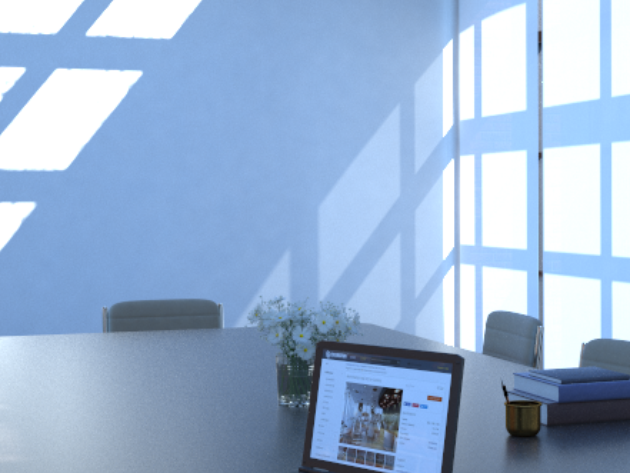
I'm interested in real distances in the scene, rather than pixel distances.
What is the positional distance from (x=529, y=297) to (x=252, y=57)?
8.06 feet

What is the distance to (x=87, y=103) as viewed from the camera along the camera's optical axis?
26.9ft

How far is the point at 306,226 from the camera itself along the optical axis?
8.64 metres

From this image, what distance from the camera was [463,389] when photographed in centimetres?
378

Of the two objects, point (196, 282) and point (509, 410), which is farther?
point (196, 282)

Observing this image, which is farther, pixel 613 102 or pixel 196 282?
pixel 196 282

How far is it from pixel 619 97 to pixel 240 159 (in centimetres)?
278

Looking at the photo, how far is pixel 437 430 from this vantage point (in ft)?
7.68

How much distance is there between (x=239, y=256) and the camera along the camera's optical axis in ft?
27.9

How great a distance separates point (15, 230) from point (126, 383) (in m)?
4.34

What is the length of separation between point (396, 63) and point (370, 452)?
657 cm

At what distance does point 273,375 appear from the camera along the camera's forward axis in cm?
414

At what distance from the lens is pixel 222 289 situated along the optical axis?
849 centimetres

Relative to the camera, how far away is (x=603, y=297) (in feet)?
22.8

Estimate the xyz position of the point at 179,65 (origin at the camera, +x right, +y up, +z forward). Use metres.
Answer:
(-0.89, 1.13, 8.37)

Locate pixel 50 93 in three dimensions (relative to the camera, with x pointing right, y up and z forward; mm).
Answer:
(-1678, 911, 8138)

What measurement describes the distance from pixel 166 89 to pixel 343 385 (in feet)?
19.8

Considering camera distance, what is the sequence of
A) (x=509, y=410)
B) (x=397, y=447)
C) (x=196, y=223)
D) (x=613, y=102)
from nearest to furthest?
(x=397, y=447), (x=509, y=410), (x=613, y=102), (x=196, y=223)

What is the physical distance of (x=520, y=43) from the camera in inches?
311

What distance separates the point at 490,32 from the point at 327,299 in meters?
2.12

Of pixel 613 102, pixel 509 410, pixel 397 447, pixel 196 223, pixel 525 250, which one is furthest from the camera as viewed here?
pixel 196 223

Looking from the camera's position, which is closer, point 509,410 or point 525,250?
point 509,410

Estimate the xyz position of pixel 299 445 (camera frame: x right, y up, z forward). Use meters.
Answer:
(-0.04, -0.48, 2.95)
